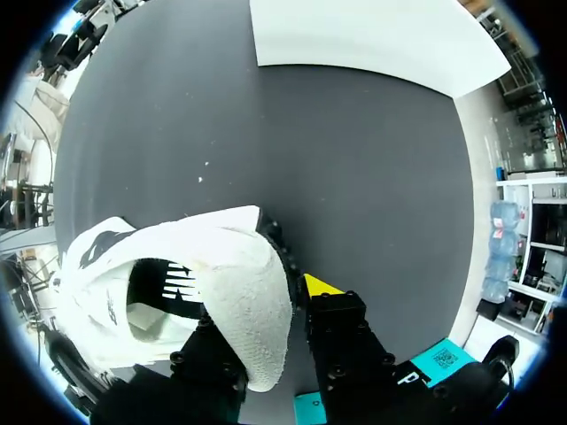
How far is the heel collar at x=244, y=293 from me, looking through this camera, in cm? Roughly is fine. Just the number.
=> 7
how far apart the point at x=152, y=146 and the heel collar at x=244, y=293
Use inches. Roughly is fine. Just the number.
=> 7
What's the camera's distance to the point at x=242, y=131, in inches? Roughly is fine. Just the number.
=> 6
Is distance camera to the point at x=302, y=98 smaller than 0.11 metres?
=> nope
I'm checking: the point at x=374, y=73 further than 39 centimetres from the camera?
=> nope
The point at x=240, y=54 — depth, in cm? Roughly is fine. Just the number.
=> 15
